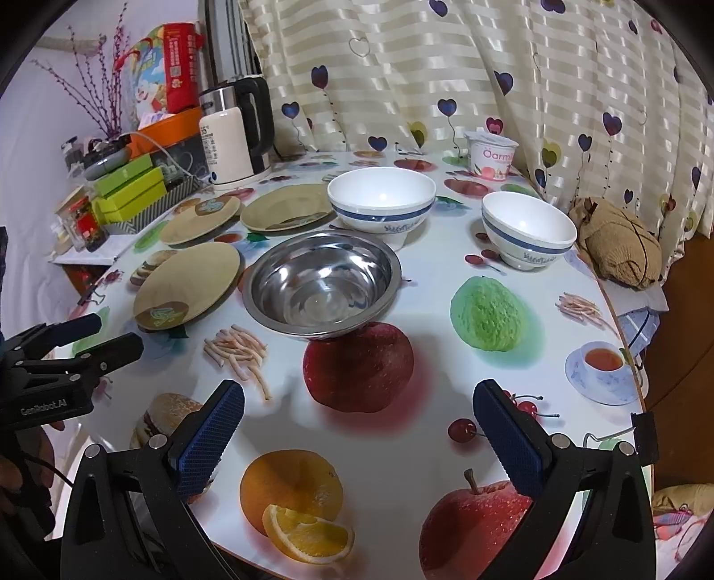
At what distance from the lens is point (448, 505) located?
0.122 metres

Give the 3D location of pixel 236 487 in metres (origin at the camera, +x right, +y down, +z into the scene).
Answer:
(-0.077, 0.118, 0.134)

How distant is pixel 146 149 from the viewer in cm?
49.7

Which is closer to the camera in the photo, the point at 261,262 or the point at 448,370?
the point at 448,370

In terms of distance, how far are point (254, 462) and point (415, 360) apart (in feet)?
0.447

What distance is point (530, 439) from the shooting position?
6.2 cm

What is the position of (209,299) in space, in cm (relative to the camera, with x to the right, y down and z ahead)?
(-14.9, -0.4, 24.9)

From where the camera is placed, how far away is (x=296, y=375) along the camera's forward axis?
0.196 meters

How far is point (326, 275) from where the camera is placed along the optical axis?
262 mm

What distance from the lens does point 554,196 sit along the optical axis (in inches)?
21.84

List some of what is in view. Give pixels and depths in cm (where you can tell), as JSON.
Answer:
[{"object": "yoghurt cup", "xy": [491, 154], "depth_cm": 42.7}, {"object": "steel bowl", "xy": [324, 283], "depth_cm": 26.2}, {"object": "large white blue-banded bowl", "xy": [382, 201]}, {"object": "smaller white bowl", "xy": [527, 230]}]

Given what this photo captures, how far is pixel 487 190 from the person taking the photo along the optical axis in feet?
1.403

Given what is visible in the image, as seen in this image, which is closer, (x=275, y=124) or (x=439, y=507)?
(x=439, y=507)

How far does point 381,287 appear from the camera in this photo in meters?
0.227

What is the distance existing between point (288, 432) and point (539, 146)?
2.121 ft

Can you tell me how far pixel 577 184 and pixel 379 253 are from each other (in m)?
0.676

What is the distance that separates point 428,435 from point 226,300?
22.5 centimetres

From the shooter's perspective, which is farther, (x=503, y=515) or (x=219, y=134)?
(x=219, y=134)
